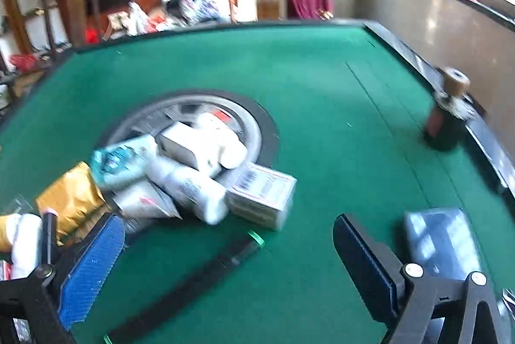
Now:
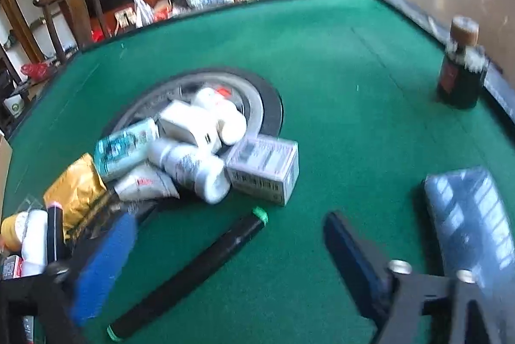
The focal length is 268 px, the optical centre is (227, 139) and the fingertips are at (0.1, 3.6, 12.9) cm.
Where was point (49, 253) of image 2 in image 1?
[43, 259]
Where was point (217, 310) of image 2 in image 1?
[213, 325]
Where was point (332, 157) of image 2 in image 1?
[324, 188]
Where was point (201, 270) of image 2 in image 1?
[197, 287]
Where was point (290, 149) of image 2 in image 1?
[287, 180]
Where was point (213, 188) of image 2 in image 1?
[212, 211]
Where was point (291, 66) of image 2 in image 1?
[286, 95]
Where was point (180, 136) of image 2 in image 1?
[182, 158]
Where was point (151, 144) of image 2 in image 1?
[151, 162]
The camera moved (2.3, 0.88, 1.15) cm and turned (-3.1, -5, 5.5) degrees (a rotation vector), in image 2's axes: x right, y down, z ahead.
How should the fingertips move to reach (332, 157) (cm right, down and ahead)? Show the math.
In image 1: (324, 188)
Lens distortion: small
Corrected for the turn = (324, 188) rotated by (3.1, 5, -5.5) degrees = (354, 164)
Disparity in x = 354 - 332 = 22 px
Pixels from centre = 354 - 227 = 127 px
Depth = (focal length × move right - pixels from centre × move ahead) / disparity = (268 × 2.3 - 127 × 1.15) / 22 = (616.4 - 146.05) / 22 = 470.35 / 22 = 21.4 cm
Right of the camera ≈ 8.9 cm
Down from the camera ≈ 1.5 cm
Offset = (right, down, depth) - fingertips = (8.9, 1.5, 21.4) - (0.1, 3.6, 12.9) = (8.8, -2.1, 8.5) cm
Between the fingers? no
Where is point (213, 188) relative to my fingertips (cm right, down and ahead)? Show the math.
In image 1: (212, 211)
Lens distortion: small
Corrected for the turn = (212, 211) rotated by (3.1, 5, -5.5) degrees = (242, 196)
Disparity in x = 242 - 213 = 29 px
Pixels from centre = 242 - 227 = 15 px
Depth = (focal length × move right - pixels from centre × move ahead) / disparity = (268 × 2.3 - 15 × 1.15) / 29 = (616.4 - 17.25) / 29 = 599.15 / 29 = 20.7 cm
Right of the camera = (x - centre x) × depth / focal length = (213 - 227) × 20.7 / 268 = -1.1 cm
Down from the camera = (y - centre y) × depth / focal length = (188 - 139) × 20.7 / 268 = 3.8 cm
Offset = (right, down, depth) - fingertips = (-1.1, 3.8, 20.7) - (0.1, 3.6, 12.9) = (-1.2, 0.2, 7.8) cm
Between the fingers? no
